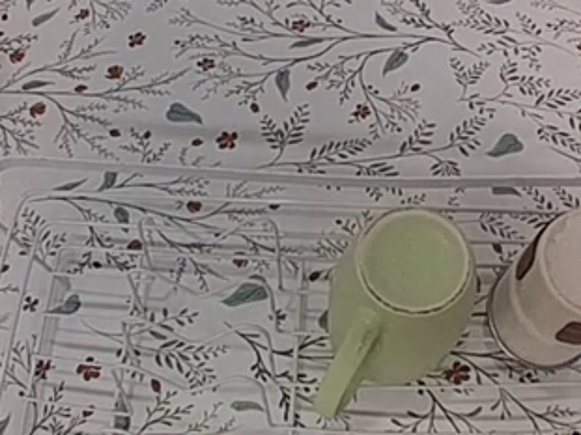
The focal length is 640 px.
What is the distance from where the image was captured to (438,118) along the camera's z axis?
48.9cm

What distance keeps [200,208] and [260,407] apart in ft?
0.50

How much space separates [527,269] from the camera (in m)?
0.33

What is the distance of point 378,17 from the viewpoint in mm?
540

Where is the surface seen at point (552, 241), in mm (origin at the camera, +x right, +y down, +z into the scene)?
(137, 15, 317)

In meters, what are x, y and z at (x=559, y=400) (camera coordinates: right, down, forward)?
(0.177, 0.124, 0.386)

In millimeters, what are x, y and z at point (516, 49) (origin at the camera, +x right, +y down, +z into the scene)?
(198, -144, 518)

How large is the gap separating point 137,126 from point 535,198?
315 mm

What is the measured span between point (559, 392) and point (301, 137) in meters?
0.27

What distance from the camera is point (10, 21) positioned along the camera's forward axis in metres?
0.56

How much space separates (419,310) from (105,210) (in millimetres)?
268

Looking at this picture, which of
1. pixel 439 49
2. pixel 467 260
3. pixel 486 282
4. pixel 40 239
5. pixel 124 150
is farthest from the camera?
pixel 439 49

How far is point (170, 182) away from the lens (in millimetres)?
472

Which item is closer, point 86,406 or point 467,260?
point 467,260

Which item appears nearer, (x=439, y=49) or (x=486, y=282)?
(x=486, y=282)

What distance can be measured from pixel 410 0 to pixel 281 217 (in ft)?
0.81

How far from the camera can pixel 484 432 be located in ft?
1.25

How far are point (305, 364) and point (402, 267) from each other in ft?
0.45

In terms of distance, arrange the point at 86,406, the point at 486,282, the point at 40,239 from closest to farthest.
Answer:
the point at 86,406
the point at 486,282
the point at 40,239

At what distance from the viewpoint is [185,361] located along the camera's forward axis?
16.17 inches

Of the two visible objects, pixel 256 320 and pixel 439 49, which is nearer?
pixel 256 320

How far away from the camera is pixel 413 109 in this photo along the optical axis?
0.49 m

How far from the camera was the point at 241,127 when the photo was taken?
0.49 metres
